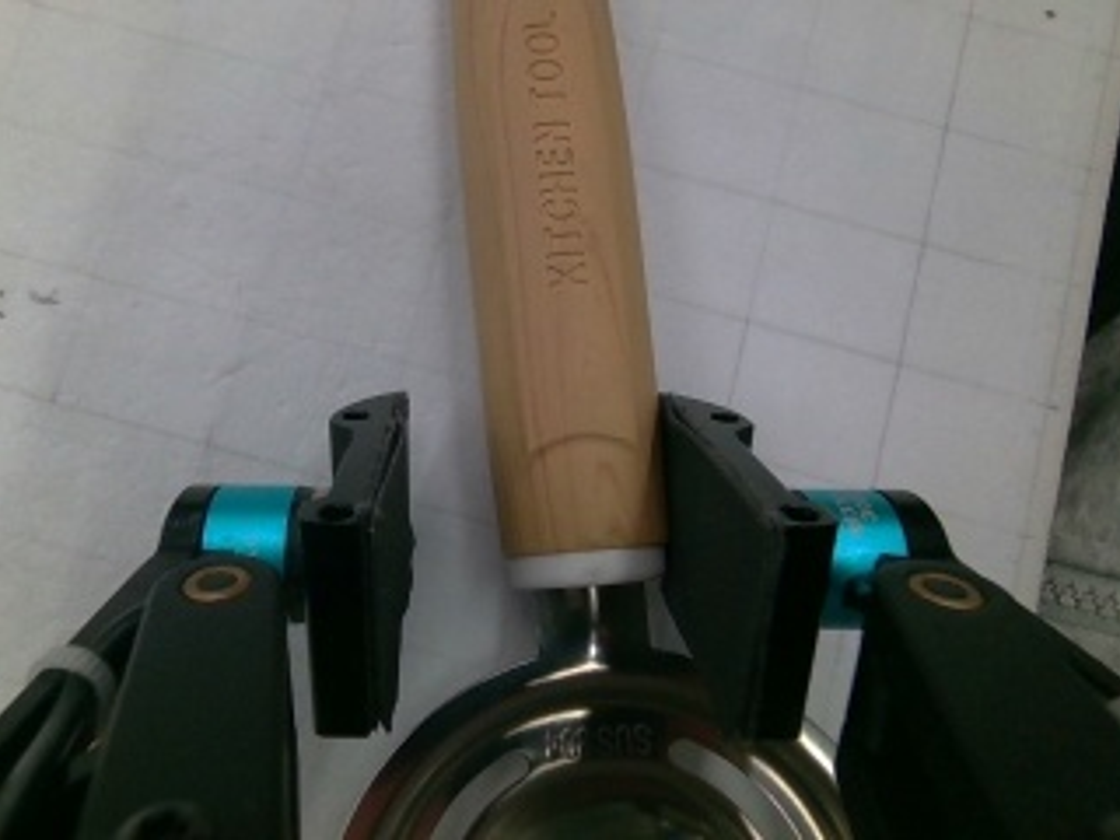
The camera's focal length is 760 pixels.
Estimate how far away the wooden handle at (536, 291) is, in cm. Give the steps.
Physical size ~ 2.3 cm
Edge pixels: (474, 298), (641, 280)
Size in the image = sqrt((641 - 474)**2 + (298 - 280)**2) = 168 px
Depth = focal length * physical size / size in the image = 760 * 2.3 / 168 = 10.4 cm
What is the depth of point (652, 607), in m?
0.09
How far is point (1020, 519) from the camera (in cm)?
11.3
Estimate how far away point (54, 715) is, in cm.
6.0
